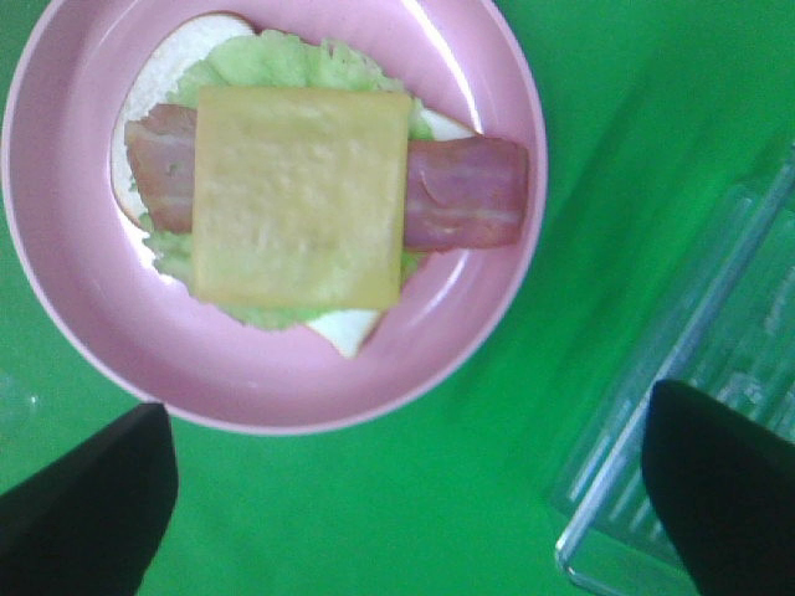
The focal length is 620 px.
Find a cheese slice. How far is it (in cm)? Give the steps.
Location: (299, 201)
Opposite edges: (295, 306), (305, 89)
Size in pixels = sqrt((305 - 295)**2 + (306 - 89)**2) = 217 px
True size ~ 8.5 cm
Depth = focal length * true size / size in pixels = 620 * 8.5 / 217 = 24.3 cm
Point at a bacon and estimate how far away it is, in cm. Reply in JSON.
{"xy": [467, 183], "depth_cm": 24.7}
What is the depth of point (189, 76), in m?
0.24
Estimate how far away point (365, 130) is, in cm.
23.9
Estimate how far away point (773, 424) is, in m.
0.29
